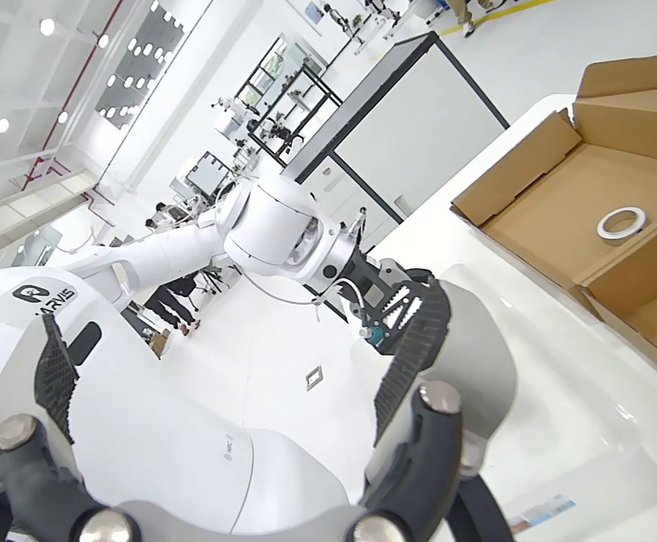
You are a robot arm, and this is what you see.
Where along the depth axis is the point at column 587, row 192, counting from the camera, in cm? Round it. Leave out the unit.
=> 58
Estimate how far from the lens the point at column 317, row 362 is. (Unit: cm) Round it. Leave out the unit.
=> 212
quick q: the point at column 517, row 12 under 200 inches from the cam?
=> Yep.
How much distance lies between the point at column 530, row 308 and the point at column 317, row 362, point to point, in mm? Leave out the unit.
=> 1714
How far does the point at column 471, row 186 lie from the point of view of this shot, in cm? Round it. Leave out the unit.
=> 68
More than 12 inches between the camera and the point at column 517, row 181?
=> Yep.
